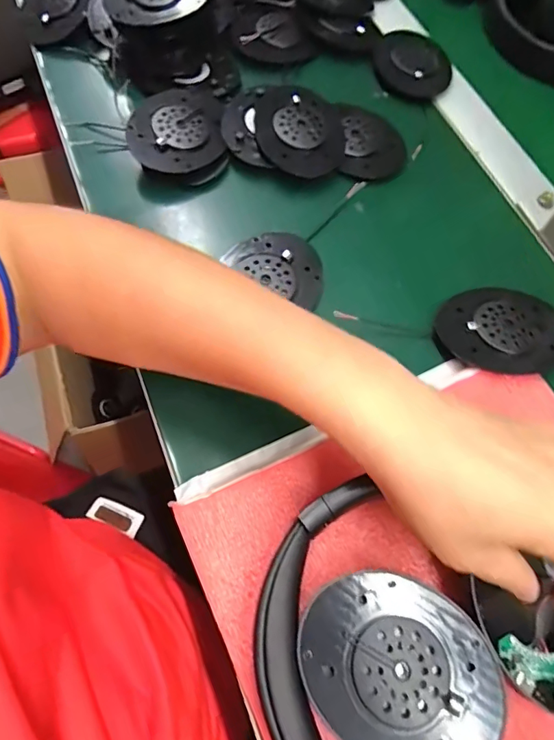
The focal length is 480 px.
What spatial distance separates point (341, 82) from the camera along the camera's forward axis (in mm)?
403

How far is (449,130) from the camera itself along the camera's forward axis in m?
0.388

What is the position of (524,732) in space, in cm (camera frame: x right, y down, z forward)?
(11.6, 17.1, 22.5)

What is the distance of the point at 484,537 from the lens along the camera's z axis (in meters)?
0.189

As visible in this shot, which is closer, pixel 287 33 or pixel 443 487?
pixel 443 487

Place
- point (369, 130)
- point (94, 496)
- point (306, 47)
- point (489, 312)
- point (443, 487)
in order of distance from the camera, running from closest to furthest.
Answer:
point (443, 487), point (489, 312), point (369, 130), point (306, 47), point (94, 496)

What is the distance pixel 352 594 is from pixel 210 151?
12.14 inches

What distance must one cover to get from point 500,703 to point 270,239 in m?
0.285

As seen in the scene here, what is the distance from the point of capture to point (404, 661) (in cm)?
20.7

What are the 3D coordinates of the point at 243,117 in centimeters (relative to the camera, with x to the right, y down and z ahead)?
(-2.5, -19.3, 36.7)

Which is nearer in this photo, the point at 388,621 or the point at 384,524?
the point at 388,621

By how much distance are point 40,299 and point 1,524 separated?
0.108 m

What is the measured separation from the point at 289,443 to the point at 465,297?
0.156m

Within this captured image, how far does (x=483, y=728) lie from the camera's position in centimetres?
20.0

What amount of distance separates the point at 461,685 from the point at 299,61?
0.460m

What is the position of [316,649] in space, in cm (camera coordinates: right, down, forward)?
(1.8, 12.4, 21.3)

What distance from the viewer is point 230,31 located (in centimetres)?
39.3

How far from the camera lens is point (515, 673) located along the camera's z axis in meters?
0.217

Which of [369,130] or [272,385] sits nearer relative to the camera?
[272,385]

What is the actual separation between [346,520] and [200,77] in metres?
0.359

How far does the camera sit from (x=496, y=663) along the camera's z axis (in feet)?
0.691

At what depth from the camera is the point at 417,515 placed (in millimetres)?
195

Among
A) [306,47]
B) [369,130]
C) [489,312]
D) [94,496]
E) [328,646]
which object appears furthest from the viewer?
[94,496]
